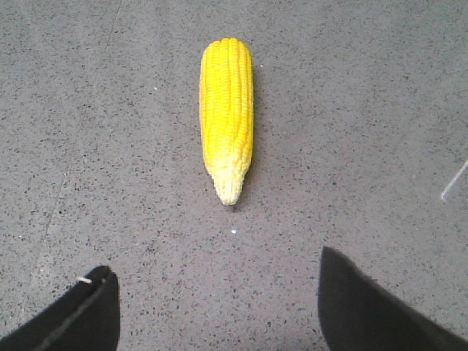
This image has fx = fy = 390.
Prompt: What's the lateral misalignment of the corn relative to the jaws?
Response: My estimate is 0.6cm right.

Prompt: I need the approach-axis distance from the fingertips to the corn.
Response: 24.8cm ahead.

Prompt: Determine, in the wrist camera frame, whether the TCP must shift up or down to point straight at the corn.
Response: Nudge it up.

